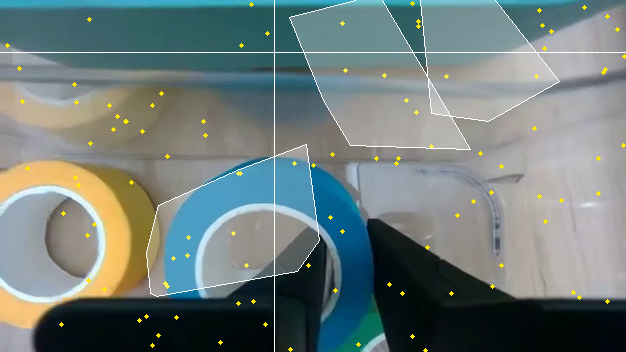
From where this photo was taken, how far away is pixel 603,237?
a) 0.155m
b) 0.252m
a
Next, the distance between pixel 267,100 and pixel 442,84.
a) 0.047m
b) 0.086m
b
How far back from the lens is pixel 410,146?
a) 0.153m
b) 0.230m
a
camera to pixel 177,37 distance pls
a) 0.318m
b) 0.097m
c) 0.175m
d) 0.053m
b
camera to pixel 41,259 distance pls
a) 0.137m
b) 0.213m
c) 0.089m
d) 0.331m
a
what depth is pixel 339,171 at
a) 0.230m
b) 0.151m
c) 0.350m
b
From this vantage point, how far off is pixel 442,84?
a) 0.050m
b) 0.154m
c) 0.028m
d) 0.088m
b
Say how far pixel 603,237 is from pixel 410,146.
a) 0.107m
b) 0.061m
a
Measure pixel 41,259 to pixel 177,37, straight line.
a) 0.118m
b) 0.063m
a
